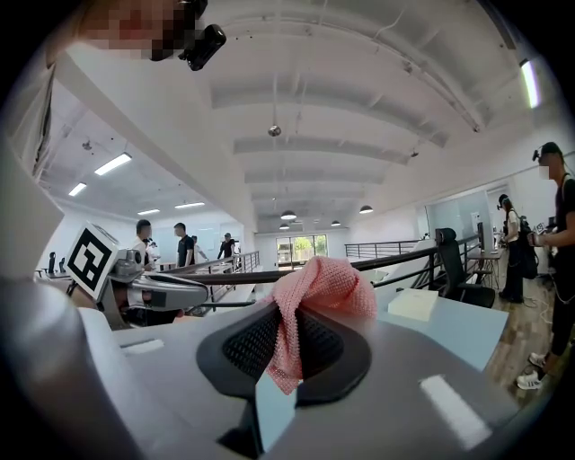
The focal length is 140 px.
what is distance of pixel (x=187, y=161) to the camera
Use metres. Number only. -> 1.419
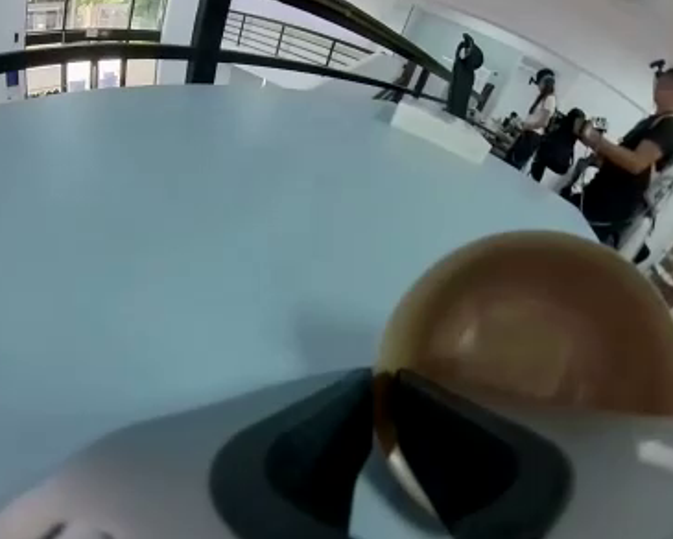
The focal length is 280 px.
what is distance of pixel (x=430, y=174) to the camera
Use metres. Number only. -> 0.424
